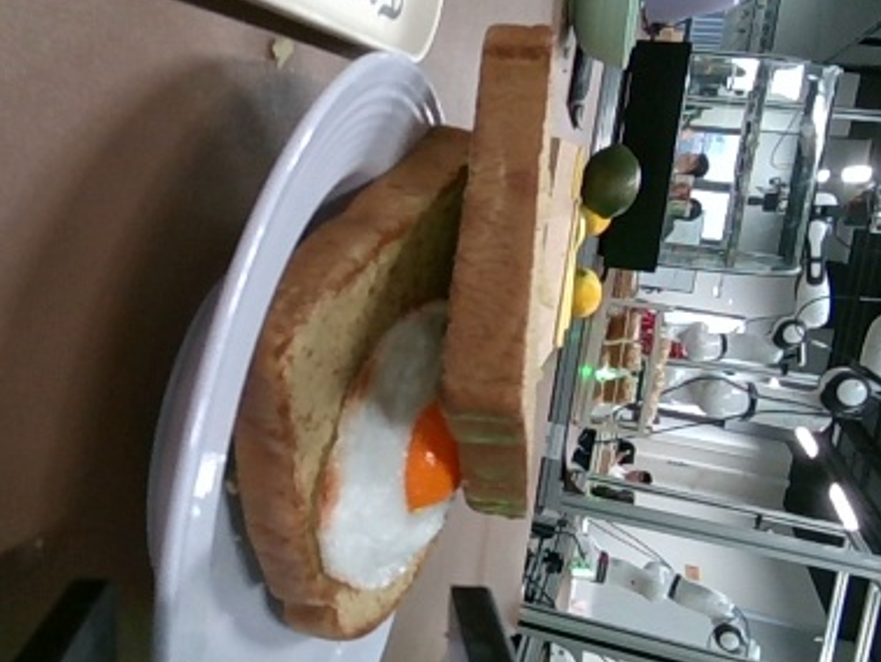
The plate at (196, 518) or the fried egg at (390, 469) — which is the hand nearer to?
The plate
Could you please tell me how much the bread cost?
I'm sorry, but the bread's price can't be told from this photo.
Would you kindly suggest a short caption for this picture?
Egg sandwich in a robotics lab
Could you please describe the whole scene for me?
The photo, which appears turned on its side, shows a plate holding thick slices of bread with a fried egg between them, on a brown surface. Behind it are some round yellow and green fruit-like items, and further back are white robot arms, metal frames and a few people in a bright indoor workspace.
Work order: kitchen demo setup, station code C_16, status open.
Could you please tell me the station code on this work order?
The station code is C_16.
